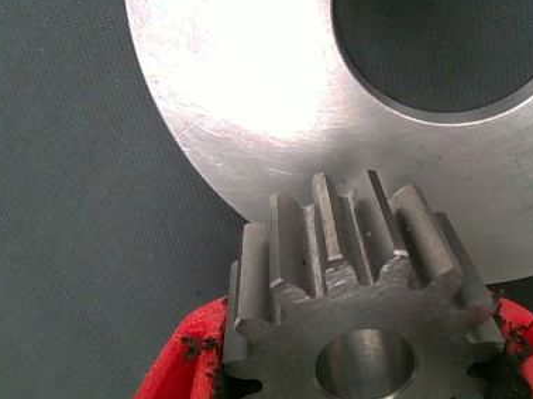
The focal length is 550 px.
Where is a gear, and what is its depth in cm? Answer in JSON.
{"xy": [361, 305], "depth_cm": 7.6}
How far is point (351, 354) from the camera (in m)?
0.090
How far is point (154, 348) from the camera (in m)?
0.164
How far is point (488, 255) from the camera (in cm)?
13.1
